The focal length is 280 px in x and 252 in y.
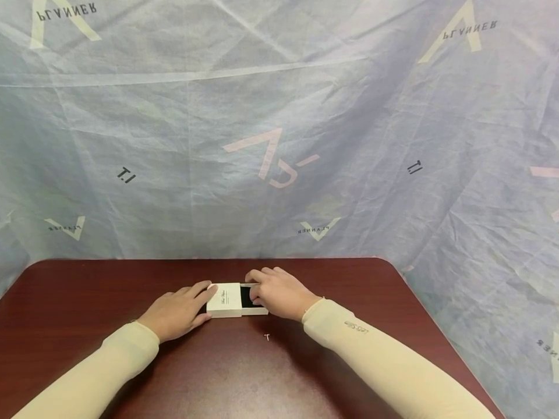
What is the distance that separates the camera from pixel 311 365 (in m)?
0.60

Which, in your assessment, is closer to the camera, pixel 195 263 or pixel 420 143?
pixel 420 143

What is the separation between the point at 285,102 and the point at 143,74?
23.3 cm

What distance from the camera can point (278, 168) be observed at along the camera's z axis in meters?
0.55

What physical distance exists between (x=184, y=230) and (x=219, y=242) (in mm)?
102

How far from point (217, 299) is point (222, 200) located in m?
0.25

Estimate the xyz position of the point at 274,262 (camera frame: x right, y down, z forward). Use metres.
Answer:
(-0.016, 0.171, 0.809)

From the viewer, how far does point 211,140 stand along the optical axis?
490 millimetres

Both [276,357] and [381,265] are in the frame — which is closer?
[276,357]

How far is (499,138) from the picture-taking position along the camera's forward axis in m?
0.57

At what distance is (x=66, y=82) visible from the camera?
1.274 ft

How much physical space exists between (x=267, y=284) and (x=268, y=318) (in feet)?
0.41

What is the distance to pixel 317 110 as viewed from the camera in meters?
0.49

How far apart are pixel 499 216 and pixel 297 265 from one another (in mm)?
463

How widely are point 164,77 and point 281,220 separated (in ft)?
1.40

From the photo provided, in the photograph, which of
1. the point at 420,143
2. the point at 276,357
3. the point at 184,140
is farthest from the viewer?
the point at 420,143

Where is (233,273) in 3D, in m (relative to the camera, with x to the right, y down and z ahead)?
(-0.125, 0.193, 0.738)

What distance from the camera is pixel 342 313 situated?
48.1cm

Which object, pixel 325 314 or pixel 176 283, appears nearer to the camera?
pixel 325 314

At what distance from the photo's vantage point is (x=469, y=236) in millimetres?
654

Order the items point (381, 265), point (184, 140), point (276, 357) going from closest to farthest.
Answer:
1. point (184, 140)
2. point (276, 357)
3. point (381, 265)

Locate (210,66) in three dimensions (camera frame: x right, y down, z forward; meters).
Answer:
(-0.105, -0.241, 0.410)

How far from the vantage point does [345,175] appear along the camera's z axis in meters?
0.65
